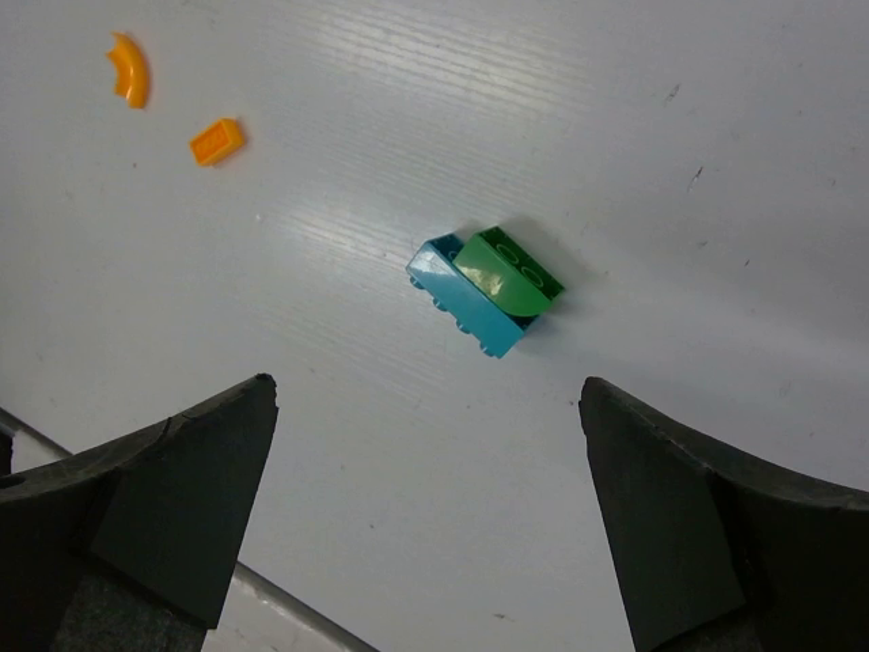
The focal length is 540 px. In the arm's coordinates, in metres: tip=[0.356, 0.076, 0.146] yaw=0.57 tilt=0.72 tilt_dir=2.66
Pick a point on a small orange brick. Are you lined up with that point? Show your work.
Small orange brick: at (222, 139)
Going straight down, the gripper lands at: (526, 308)
Error right in the image ~ -0.189 m
Error up in the image ~ 0.079 m
Image right, in the arm's axes = (cos(yaw), sin(yaw)) = (cos(0.57), sin(0.57)) = (0.842, 0.540)
Image up, in the arm's axes = (-sin(yaw), cos(yaw)) = (-0.540, 0.842)
Move = error right * image right + error up * image up = -0.189 * (0.842, 0.540) + 0.079 * (-0.540, 0.842) = (-0.202, -0.036) m
Goal = tip + move = (0.356, 0.076) + (-0.202, -0.036) = (0.154, 0.040) m
Length of the move = sqrt((-0.202)**2 + (-0.036)**2) = 0.205 m
Lined up (within 0.02 m)? 0.205 >= 0.02, so no
